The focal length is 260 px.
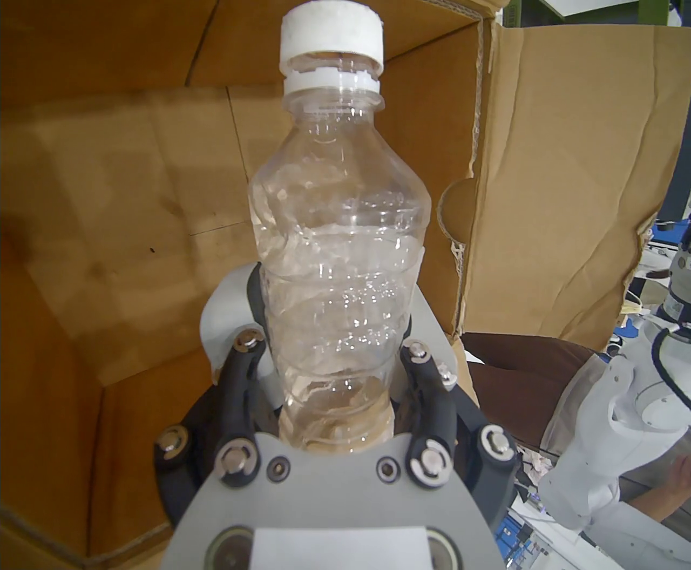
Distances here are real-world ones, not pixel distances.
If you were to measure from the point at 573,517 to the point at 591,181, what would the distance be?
58.7 centimetres

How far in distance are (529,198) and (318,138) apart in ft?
0.574

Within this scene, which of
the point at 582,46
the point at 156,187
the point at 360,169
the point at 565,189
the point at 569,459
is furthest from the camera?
the point at 569,459

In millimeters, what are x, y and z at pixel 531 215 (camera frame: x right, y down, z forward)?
(141, -53, 180)

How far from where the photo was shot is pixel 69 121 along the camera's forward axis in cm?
15.8

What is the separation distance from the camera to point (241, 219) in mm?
248

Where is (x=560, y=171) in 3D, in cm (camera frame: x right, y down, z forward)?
(15.0, -7.8, 16.3)

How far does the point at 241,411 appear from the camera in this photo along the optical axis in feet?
0.222

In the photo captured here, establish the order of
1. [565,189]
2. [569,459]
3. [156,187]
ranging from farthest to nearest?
[569,459]
[156,187]
[565,189]

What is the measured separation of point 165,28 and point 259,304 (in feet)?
0.418

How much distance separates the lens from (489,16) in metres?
0.128

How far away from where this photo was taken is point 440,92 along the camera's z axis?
0.562ft

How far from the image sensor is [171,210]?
21.3cm

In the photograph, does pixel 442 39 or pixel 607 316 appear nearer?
pixel 442 39

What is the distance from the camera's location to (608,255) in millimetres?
178

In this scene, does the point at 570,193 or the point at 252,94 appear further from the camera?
the point at 252,94

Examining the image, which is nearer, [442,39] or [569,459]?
[442,39]

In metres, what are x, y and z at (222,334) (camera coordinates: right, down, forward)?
(-0.043, 0.017, 0.097)

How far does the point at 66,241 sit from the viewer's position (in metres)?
0.178

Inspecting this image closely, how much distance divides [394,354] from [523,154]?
16.8 cm

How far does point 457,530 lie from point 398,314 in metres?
0.059

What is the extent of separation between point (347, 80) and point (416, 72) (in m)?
0.157

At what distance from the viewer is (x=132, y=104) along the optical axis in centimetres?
17.7
